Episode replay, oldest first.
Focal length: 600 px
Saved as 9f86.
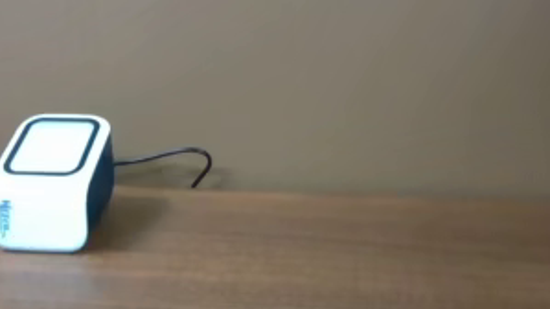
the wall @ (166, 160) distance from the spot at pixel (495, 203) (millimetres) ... 346
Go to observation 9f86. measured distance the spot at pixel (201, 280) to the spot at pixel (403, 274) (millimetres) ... 163
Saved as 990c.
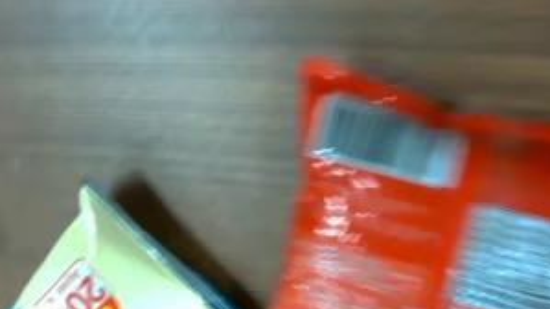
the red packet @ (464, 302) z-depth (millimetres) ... 179
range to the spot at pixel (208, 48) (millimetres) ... 232
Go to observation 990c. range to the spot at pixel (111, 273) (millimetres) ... 243
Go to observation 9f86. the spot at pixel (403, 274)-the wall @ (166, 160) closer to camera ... spot at pixel (403, 274)
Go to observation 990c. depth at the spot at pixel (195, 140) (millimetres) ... 239
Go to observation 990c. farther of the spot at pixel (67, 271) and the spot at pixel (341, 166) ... spot at pixel (67, 271)
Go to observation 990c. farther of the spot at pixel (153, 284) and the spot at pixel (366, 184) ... spot at pixel (153, 284)
